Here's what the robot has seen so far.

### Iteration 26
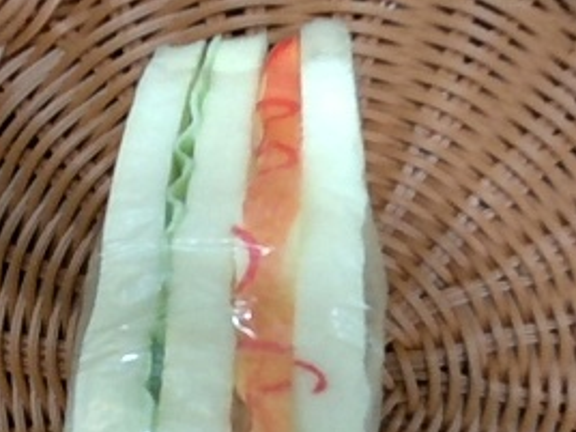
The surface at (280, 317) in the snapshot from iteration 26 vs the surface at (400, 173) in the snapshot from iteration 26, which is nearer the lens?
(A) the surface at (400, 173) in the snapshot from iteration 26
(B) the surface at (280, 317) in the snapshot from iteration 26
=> B
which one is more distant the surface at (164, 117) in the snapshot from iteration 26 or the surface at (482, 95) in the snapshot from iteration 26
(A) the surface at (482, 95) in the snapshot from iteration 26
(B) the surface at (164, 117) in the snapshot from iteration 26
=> A

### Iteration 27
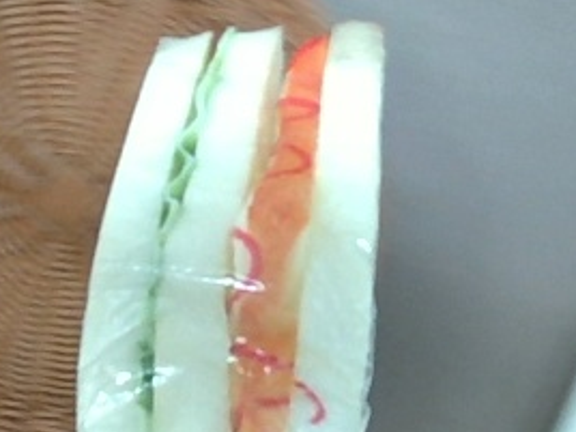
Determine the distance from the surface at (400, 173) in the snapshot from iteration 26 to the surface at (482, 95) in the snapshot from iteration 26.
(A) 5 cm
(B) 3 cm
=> B
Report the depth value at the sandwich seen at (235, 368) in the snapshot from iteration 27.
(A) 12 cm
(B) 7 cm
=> A
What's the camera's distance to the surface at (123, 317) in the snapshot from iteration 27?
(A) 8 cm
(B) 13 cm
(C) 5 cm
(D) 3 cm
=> B
